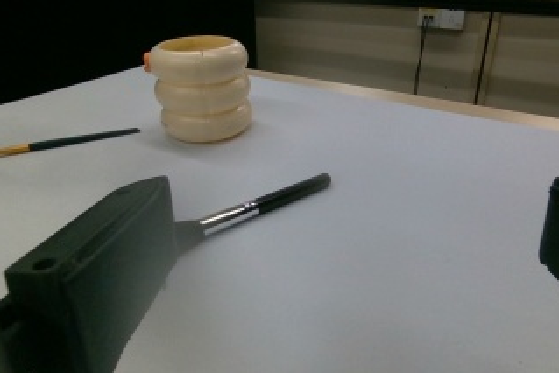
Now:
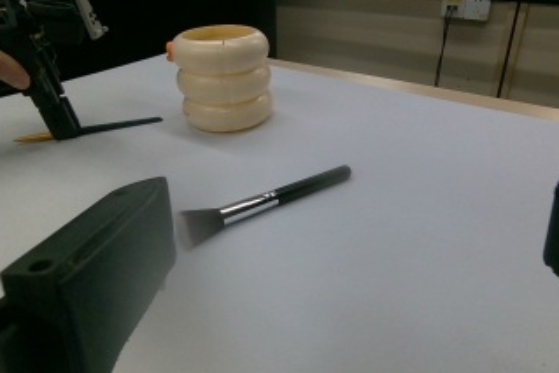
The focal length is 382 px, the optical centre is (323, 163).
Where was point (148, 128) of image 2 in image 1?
[124, 140]
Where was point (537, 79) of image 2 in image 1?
[511, 86]
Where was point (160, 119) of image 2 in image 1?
[137, 130]
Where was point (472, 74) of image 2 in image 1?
[449, 82]
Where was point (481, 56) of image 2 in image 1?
[457, 65]
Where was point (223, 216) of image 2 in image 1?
[203, 227]
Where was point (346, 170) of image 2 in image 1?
[325, 178]
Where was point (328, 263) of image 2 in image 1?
[311, 271]
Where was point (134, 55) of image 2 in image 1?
[110, 66]
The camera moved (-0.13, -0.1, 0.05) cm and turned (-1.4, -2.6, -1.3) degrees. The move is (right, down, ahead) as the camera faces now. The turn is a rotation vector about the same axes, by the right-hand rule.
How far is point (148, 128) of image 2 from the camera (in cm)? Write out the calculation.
Same point in image 1: (124, 140)
Lens distortion: small
Without the rotation = (124, 140) rotated by (1.4, 2.6, 1.3) degrees = (146, 127)
Parallax in x = 146 - 148 = -2 px, too small to triangulate
Depth by eye: about 43.2 cm
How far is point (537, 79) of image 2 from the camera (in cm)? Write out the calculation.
Same point in image 1: (511, 86)
Lens distortion: small
Without the rotation = (511, 86) rotated by (1.4, 2.6, 1.3) degrees = (536, 79)
Parallax in x = 536 - 537 = -1 px, too small to triangulate
Depth by eye: about 137.8 cm
